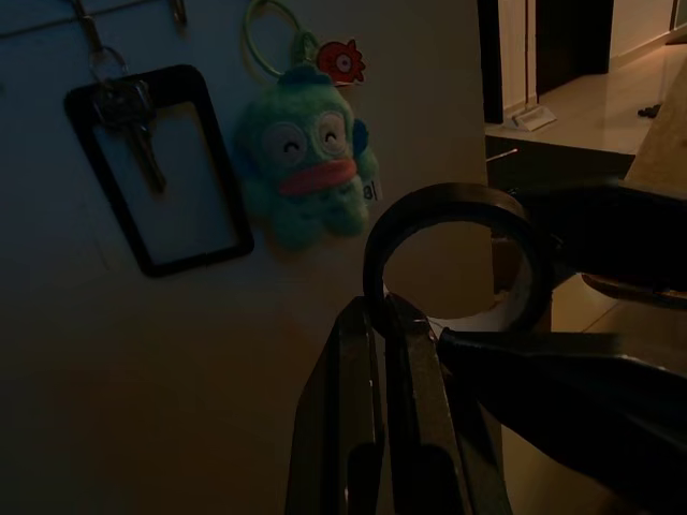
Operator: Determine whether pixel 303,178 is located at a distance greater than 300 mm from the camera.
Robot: No.
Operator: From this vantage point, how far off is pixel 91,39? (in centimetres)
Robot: ~20.1 cm.
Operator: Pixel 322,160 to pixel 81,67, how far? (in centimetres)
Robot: ~12.5 cm.
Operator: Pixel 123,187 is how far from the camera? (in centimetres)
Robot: ~22.8 cm.
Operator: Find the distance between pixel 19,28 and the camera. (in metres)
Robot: ~0.188 m.
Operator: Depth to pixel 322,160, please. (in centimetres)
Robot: ~23.7 cm.
